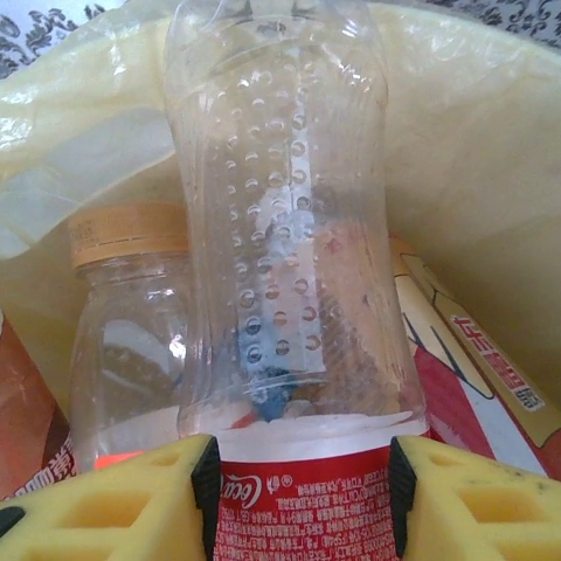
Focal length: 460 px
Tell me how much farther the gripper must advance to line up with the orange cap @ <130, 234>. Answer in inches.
It's 2.9 inches.
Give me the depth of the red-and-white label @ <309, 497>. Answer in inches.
It's roughly 3.5 inches from the lens.
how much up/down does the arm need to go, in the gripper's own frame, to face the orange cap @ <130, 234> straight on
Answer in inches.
Go 0.9 inches up.
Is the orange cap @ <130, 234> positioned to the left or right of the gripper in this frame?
Pretty sure it's left.
